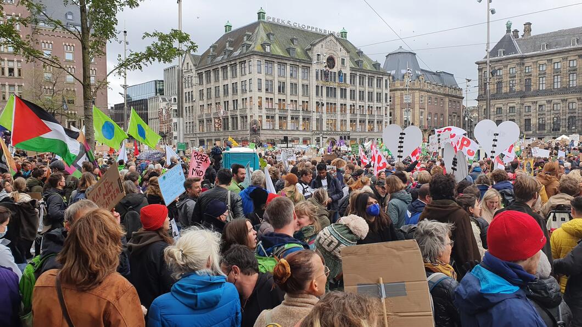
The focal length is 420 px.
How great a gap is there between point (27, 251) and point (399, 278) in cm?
583

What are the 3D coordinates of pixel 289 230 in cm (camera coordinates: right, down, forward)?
(-2, 63, 394)

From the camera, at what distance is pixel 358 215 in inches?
183

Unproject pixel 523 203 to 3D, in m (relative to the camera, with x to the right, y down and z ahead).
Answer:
(2.71, 0.46, 4.92)

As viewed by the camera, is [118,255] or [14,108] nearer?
[118,255]

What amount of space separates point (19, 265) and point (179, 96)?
16.2 meters

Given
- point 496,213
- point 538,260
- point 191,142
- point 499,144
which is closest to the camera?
point 538,260

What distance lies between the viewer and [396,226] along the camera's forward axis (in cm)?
593

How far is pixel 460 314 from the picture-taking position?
275 cm

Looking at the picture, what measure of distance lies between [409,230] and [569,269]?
1.38 meters

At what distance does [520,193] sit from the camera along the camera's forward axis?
16.1 feet

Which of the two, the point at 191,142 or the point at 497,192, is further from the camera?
the point at 191,142

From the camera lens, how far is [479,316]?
243 cm

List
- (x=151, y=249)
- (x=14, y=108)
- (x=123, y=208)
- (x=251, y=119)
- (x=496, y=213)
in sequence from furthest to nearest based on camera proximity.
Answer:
(x=251, y=119), (x=14, y=108), (x=123, y=208), (x=496, y=213), (x=151, y=249)

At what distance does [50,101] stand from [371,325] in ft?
153

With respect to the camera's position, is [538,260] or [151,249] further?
[151,249]

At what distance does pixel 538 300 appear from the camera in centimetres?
262

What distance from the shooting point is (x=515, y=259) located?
98.0 inches

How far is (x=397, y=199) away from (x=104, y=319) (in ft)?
14.5

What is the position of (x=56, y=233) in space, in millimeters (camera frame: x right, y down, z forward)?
(-1981, 591, 3557)

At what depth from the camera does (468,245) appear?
4273 millimetres

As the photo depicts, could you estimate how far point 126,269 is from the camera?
3.86m

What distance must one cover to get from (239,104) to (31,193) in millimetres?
60896
